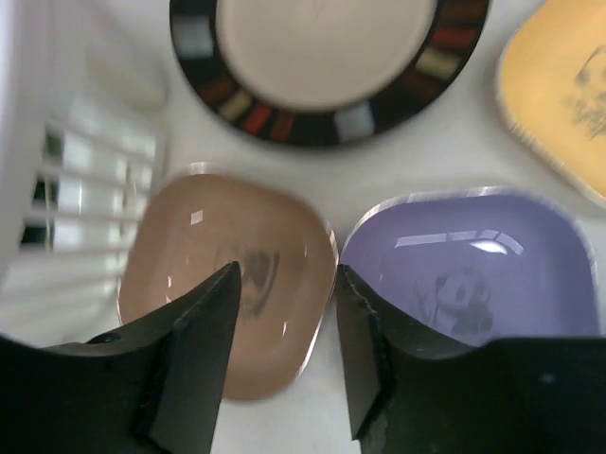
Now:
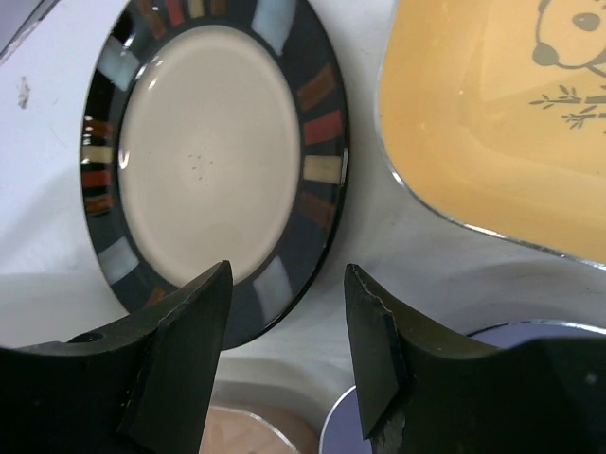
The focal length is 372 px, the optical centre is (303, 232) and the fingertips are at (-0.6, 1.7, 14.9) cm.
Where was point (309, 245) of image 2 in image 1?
[402, 105]
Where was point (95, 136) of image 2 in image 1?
out of view
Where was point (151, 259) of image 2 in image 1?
[226, 56]
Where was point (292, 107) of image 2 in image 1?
[431, 9]
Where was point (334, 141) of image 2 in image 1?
[460, 50]
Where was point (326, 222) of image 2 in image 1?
[423, 99]
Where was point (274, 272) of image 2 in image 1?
[360, 114]
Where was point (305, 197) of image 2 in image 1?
[411, 76]
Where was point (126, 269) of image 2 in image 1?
[198, 50]
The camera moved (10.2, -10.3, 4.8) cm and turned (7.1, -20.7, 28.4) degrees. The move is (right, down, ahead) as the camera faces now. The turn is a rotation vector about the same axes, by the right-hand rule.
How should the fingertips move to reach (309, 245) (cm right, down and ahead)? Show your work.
In image 1: (402, 105)
Lens distortion: small
With the camera's turn undone = (402, 105) rotated by (-7.1, 20.7, -28.4) degrees = (479, 70)
Parallax in y = 70 - 245 = -175 px
Pixels from centre = 70 - 232 = -162 px
Depth = (focal length × move down - pixels from centre × move ahead) / parallax = (372 × (-10.3) - (-162) × 4.8) / (-175) = (-3831.6 - (-777.6)) / (-175) = -3054 / (-175) = 17.5 cm
Right of the camera = (x - centre x) × depth / focal length = (309 - 303) × 17.5 / 372 = 0.3 cm
Down from the camera = (y - centre y) × depth / focal length = (245 - 232) × 17.5 / 372 = 0.6 cm
From the fingertips = (right, down, depth) - fingertips = (0.3, 0.6, 17.5) - (-0.6, 1.7, 14.9) = (0.9, -1.1, 2.6) cm
Between the fingers? no
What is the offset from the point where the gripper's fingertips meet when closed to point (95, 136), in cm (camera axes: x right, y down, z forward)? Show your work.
In image 1: out of view, so can't triangulate
Estimated depth ≈ 27.5 cm
Right of the camera ≈ -15.6 cm
Down from the camera ≈ -7.2 cm
From the fingertips = (right, down, depth) - fingertips = (-15.6, -7.2, 27.5) - (-0.6, 1.7, 14.9) = (-15.0, -8.9, 12.6) cm
Between the fingers? no
